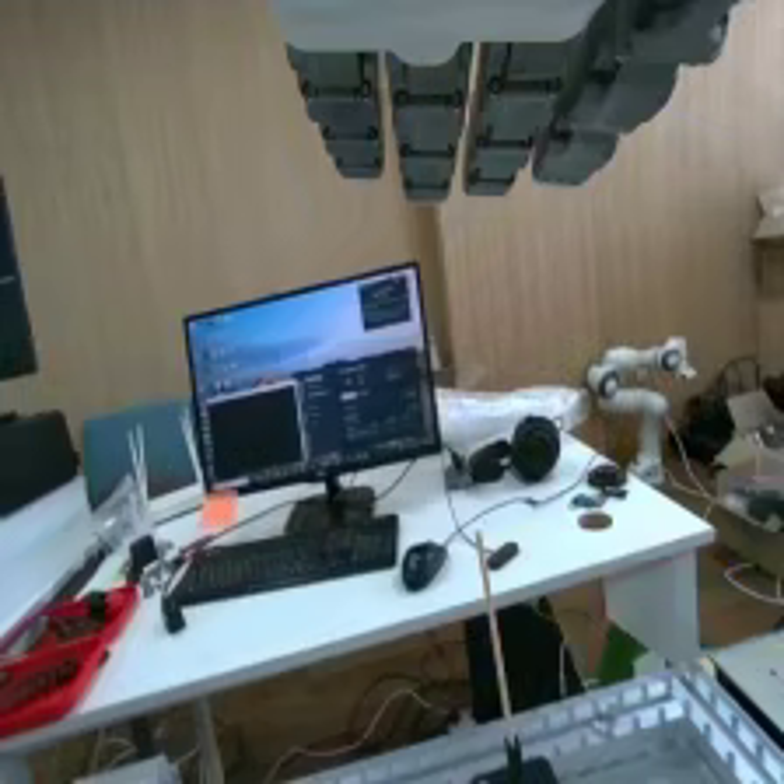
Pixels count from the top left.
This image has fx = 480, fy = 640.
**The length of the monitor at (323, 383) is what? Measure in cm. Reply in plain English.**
At its longest, the monitor at (323, 383) measures roughly 52.9 centimetres.

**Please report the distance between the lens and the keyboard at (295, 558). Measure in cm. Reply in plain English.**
The distance between the lens and the keyboard at (295, 558) is 92.6 centimetres.

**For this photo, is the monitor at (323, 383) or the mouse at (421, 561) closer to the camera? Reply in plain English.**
In the depth comparison of the monitor at (323, 383) and the mouse at (421, 561), the closer one is the mouse.

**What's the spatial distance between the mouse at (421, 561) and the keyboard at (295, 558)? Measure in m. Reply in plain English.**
The straight-line distance between the mouse at (421, 561) and the keyboard at (295, 558) is 0.271 metres.

